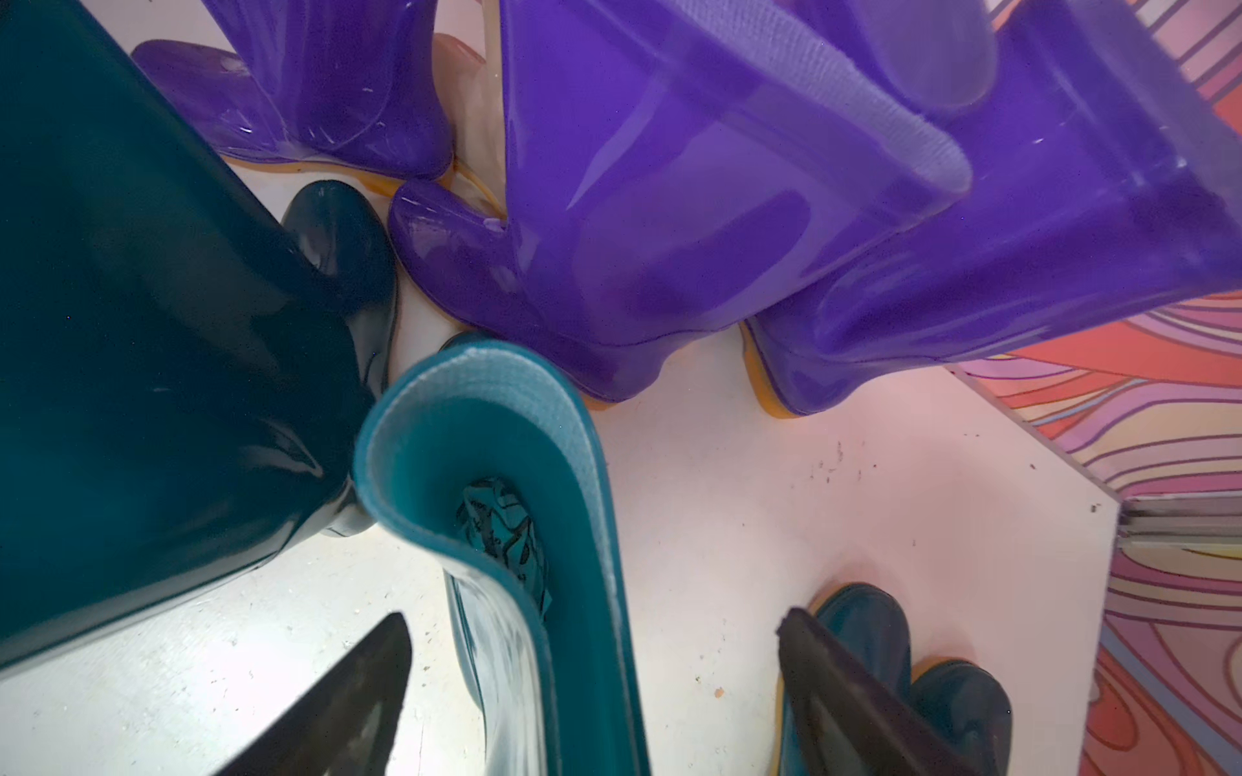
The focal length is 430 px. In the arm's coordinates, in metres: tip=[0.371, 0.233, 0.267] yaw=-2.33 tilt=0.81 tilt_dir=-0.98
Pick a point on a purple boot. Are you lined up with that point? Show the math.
Purple boot: at (1093, 230)
Where the gripper would land if it went straight down: (602, 635)
Gap right in the image ≈ 0.227 m
Gap up in the image ≈ 0.144 m
Image right, in the arm's axes = (cos(yaw), sin(yaw)) = (cos(-2.33), sin(-2.33)) = (-0.688, -0.725)
Image up, in the arm's axes = (-sin(yaw), cos(yaw)) = (0.725, -0.688)
Move = gap right × image right + gap up × image up = 0.227 × (-0.688, -0.725) + 0.144 × (0.725, -0.688) = (-0.052, -0.264) m
Goal = tip + move = (0.371, 0.233) + (-0.052, -0.264) = (0.319, -0.031) m
Distance to move = √((-0.052)² + (-0.264)²) = 0.269 m
Lined up (within 0.02 m)? 0.269 ≥ 0.02, so no
